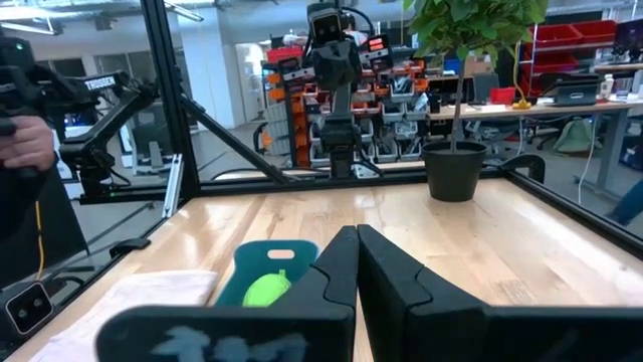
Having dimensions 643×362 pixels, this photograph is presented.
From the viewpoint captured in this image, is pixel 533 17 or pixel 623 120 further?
pixel 623 120

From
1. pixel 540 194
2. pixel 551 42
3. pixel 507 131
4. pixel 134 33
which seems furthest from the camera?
pixel 134 33

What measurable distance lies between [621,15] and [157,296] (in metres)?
5.226

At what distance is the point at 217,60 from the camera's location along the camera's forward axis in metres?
4.668

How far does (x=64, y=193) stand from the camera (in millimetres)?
2206

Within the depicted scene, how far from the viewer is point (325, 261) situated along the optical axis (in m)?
0.076

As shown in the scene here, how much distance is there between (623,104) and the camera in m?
2.114

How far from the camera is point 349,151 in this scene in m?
0.735

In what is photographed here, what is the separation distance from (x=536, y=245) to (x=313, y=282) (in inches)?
19.04

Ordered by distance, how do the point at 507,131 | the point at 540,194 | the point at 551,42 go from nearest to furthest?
the point at 540,194 → the point at 507,131 → the point at 551,42

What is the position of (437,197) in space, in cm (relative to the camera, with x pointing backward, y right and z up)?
(-63.1, 22.1, -2.9)

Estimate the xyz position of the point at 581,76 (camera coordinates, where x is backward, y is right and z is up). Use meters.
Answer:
(-2.179, 1.743, 0.713)

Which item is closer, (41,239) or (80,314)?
(80,314)

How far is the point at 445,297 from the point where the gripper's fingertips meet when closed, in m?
0.051

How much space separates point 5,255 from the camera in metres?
1.884

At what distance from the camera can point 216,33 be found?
4.593 metres

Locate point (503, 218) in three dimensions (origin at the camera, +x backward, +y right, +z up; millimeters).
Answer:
(-531, 296, -59)

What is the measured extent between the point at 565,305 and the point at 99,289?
0.566 m

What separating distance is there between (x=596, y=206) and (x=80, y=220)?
159.08 inches

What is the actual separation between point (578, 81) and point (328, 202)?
2.349 metres

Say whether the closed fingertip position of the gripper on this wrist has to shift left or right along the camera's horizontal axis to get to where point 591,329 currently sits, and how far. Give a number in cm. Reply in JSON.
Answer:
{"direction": "right", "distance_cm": 1.8}

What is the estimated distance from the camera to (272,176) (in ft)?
2.448

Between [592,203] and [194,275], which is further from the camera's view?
[592,203]

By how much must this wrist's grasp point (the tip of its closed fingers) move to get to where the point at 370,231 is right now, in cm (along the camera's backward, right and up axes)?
(1.1, 0.4, 0.4)

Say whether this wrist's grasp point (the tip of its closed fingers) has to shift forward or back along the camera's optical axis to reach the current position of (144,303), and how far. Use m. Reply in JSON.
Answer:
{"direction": "forward", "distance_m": 0.265}

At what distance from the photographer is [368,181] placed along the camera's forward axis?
733mm

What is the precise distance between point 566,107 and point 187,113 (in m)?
2.379
